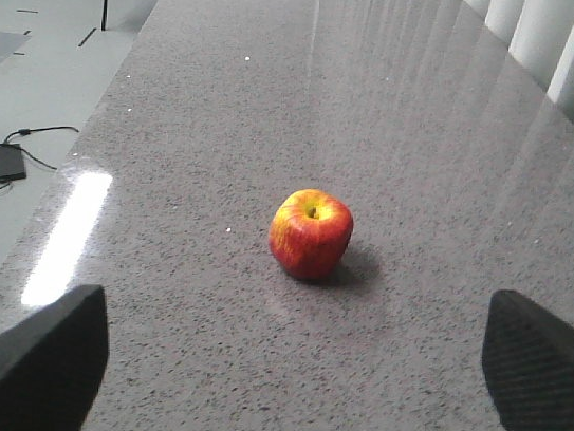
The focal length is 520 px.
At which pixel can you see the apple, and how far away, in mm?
(311, 233), 418 mm

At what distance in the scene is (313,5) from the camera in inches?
42.58

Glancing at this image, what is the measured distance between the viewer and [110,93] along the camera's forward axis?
695 millimetres

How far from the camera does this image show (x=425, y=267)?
1.601 ft

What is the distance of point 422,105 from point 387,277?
14.86 inches

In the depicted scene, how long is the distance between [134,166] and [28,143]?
1765 millimetres

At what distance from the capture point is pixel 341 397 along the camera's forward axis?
376 millimetres

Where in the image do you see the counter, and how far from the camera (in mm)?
(228, 86), 748 mm

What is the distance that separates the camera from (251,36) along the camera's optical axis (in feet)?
2.976

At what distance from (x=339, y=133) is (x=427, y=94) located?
20.4 cm

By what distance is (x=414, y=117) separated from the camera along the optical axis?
0.725 metres

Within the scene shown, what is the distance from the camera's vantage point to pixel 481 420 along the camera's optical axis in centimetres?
37.2

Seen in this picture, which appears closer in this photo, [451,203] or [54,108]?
[451,203]

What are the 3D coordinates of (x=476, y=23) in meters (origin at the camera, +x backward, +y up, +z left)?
(-1.096, 0.411, -0.404)

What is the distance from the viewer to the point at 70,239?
18.72 inches

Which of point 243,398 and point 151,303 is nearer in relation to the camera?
point 243,398

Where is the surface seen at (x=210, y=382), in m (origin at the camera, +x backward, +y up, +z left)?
(-0.377, -0.118, 0.054)

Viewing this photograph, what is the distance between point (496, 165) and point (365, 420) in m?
0.403

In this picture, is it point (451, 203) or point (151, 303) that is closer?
point (151, 303)
